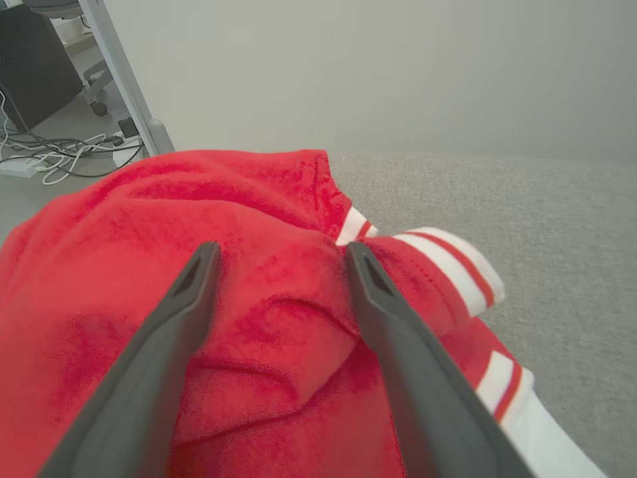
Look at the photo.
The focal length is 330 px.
[INFO] distance from camera to pixel (487, 59): 0.458 meters
[INFO] front-most of pixel (196, 103), pixel (254, 245): pixel (254, 245)
[INFO] pixel (596, 314) depth estimate: 0.161 meters
[INFO] distance from camera to pixel (146, 357): 0.064 meters
